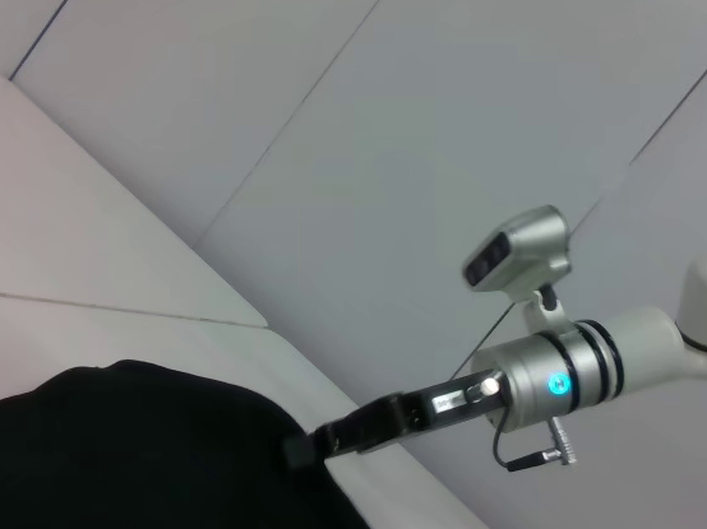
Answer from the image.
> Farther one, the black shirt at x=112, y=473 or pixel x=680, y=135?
Pixel x=680, y=135 is further away.
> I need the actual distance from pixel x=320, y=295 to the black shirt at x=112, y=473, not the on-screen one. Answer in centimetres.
roughly 58.7 centimetres
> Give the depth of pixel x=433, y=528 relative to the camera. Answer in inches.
Around 28.5 inches.
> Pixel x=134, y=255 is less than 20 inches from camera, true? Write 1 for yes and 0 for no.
0
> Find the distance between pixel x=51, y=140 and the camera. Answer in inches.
Somewhere near 39.5 inches.
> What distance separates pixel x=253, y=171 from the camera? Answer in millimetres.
Approximately 1014 millimetres.
